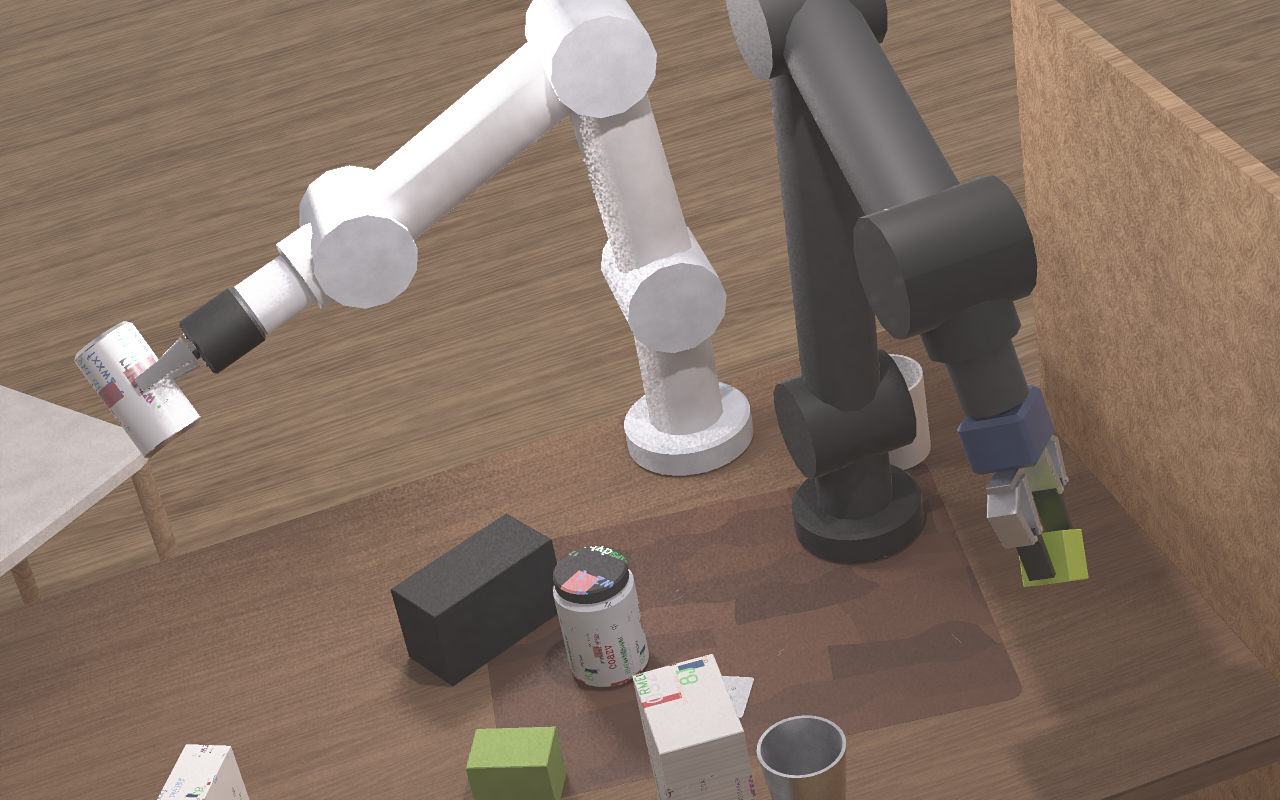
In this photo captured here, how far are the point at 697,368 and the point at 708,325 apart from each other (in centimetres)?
6.3

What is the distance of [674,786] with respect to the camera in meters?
1.86

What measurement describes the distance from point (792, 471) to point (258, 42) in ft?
10.16

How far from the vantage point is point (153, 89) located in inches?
200.48

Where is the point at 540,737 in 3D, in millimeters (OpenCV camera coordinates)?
(-87, 294, 2052)

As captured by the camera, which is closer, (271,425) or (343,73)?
(271,425)

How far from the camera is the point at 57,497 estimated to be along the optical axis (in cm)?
301.0

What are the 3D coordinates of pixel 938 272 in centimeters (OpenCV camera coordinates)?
(21.7, -9.3, 171.4)

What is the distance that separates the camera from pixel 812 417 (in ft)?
7.18

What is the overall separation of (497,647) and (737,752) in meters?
0.43

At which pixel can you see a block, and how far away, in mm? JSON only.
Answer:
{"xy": [516, 764], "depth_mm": 2028}

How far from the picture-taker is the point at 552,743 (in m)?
2.05

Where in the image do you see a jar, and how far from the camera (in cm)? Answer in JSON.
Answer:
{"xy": [600, 616], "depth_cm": 212.3}

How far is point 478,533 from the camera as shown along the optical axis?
2261 mm

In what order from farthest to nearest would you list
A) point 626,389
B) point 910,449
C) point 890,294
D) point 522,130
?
point 626,389 > point 910,449 > point 522,130 > point 890,294

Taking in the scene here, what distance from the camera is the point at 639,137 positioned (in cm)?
224.0

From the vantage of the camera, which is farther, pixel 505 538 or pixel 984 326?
pixel 505 538

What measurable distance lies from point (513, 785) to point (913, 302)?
0.60 m

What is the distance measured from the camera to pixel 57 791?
2180 mm
